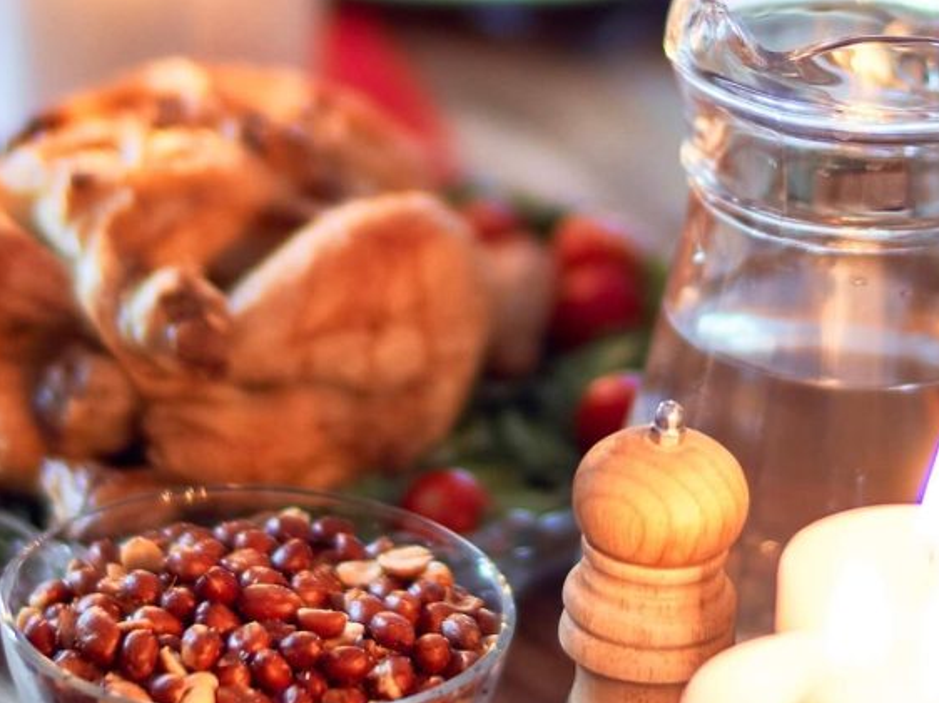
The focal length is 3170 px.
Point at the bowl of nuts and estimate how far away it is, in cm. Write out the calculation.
Location: (254, 670)
Edges: (10, 657), (493, 678)
Apparent size = √((493 − 10)² + (678 − 657)²) = 483 px
Actual size ≈ 13.5 cm
Distance = focal length × actual size ÷ apparent size = 3170 × 13.5 ÷ 483 = 88.6 cm
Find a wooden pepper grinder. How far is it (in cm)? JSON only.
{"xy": [637, 642], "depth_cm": 84.1}
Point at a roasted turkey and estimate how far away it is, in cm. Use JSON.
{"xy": [172, 291], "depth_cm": 103.7}
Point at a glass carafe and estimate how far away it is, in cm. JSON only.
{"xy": [852, 244], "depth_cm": 93.6}
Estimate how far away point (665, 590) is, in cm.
83.9
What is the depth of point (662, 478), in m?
0.831
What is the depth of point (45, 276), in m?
1.078
